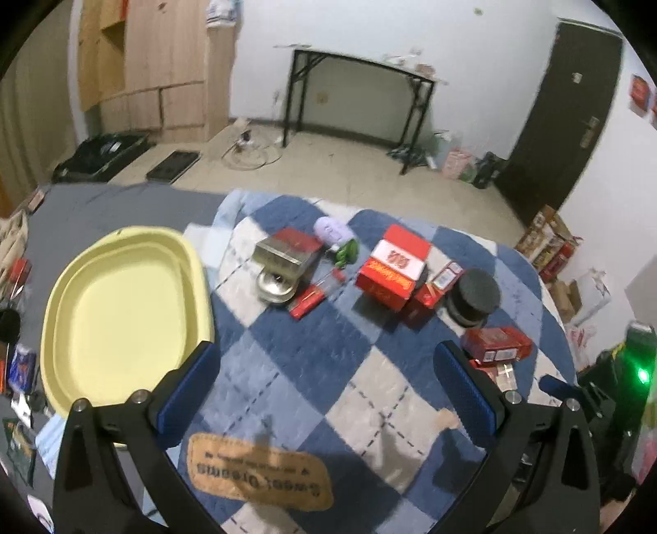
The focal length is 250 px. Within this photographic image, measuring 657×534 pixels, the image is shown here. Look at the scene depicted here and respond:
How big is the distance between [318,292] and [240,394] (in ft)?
0.478

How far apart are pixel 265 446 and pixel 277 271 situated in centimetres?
18.5

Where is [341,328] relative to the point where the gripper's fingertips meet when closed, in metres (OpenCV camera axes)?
(0.020, 0.030, 0.155)

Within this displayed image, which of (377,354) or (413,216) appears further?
(413,216)

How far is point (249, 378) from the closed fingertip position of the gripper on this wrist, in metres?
0.153

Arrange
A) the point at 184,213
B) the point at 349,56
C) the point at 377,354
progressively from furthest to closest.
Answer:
1. the point at 349,56
2. the point at 184,213
3. the point at 377,354

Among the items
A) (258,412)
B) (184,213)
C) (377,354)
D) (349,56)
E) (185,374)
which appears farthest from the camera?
(349,56)

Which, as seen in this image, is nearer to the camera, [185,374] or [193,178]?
[185,374]

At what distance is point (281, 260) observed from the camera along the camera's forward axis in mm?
264

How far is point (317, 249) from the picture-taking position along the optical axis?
12.21 inches

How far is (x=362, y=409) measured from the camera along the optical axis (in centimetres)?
23.7

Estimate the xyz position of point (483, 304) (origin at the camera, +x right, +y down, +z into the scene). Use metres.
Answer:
(0.201, 0.041, 0.273)

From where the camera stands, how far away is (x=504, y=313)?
325 millimetres

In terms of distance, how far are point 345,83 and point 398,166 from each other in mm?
777

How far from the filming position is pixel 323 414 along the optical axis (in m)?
0.229

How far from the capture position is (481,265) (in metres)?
0.379

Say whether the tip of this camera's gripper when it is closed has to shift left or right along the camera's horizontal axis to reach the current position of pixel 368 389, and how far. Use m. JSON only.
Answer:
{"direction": "right", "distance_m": 0.048}

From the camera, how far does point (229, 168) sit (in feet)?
4.300

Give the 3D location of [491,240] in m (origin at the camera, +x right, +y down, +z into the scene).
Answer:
(1.067, -0.202, 1.353)

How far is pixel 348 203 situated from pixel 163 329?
1.144 meters

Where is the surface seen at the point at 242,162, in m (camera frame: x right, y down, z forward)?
(-0.497, -0.665, 1.371)

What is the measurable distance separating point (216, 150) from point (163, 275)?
1.492 meters

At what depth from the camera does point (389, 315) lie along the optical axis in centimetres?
30.3

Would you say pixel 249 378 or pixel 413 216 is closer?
pixel 249 378

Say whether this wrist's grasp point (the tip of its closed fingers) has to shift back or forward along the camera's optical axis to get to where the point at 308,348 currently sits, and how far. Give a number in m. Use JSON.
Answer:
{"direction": "forward", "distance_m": 0.137}

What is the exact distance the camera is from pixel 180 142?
148.6 cm

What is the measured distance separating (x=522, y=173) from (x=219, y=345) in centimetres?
238.9
